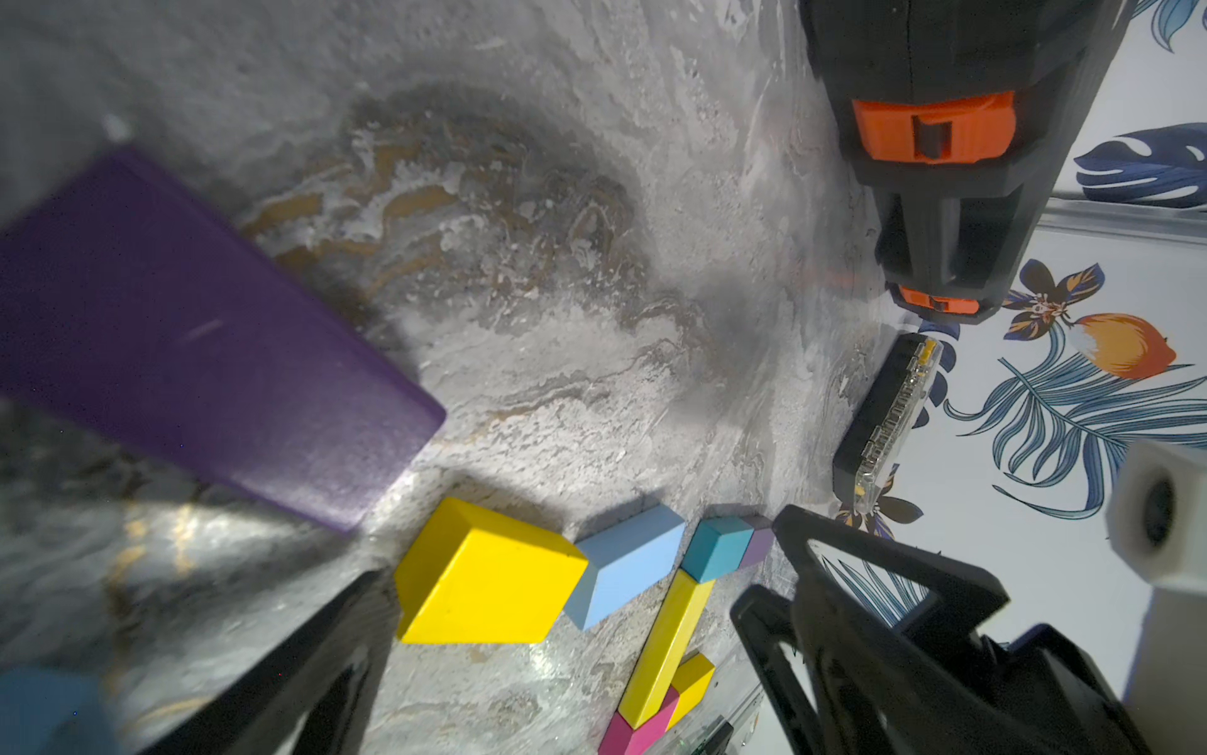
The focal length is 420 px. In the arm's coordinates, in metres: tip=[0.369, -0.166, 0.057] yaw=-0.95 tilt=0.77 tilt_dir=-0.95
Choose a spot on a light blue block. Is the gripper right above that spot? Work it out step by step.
Light blue block: at (630, 554)
Spot straight below the gripper: (486, 489)
Gap right in the picture ≈ 0.049 m
Gap up in the picture ≈ -0.055 m
Picture right, in the arm's axes = (cos(yaw), sin(yaw)) = (cos(-0.95), sin(-0.95)) = (0.582, -0.813)
Picture up, in the arm's axes = (-sin(yaw), cos(yaw)) = (0.813, 0.582)
Move = gap right · picture right + gap up · picture up = 0.049 · (0.582, -0.813) + (-0.055) · (0.813, 0.582) = (-0.016, -0.072) m
Goal = tip + move = (0.369, -0.166) + (-0.016, -0.072) = (0.353, -0.238) m
Length of the move = √((-0.016)² + (-0.072)²) = 0.074 m
Lined up (within 0.02 m)? 0.074 ≥ 0.02, so no
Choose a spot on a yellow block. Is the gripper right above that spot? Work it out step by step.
Yellow block: at (488, 575)
Spot straight below the gripper: (486, 489)
Gap right in the picture ≈ -0.011 m
Gap up in the picture ≈ -0.013 m
Picture right, in the arm's axes = (cos(yaw), sin(yaw)) = (cos(-0.95), sin(-0.95)) = (0.582, -0.813)
Picture up, in the arm's axes = (-sin(yaw), cos(yaw)) = (0.813, 0.582)
Move = gap right · picture right + gap up · picture up = -0.011 · (0.582, -0.813) + (-0.013) · (0.813, 0.582) = (-0.017, 0.001) m
Goal = tip + move = (0.369, -0.166) + (-0.017, 0.001) = (0.352, -0.165) m
Length of the move = √((-0.017)² + 0.001²) = 0.017 m
Lined up (within 0.02 m)? 0.017 < 0.02, so yes
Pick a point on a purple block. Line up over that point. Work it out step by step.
Purple block: at (165, 341)
Spot straight below the gripper: (486, 489)
Gap right in the picture ≈ -0.049 m
Gap up in the picture ≈ 0.065 m
Picture right, in the arm's axes = (cos(yaw), sin(yaw)) = (cos(-0.95), sin(-0.95)) = (0.582, -0.813)
Picture up, in the arm's axes = (-sin(yaw), cos(yaw)) = (0.813, 0.582)
Move = gap right · picture right + gap up · picture up = -0.049 · (0.582, -0.813) + 0.065 · (0.813, 0.582) = (0.024, 0.078) m
Goal = tip + move = (0.369, -0.166) + (0.024, 0.078) = (0.393, -0.088) m
Length of the move = √(0.024² + 0.078²) = 0.082 m
Lined up already (within 0.02 m)? 0.082 ≥ 0.02, so no
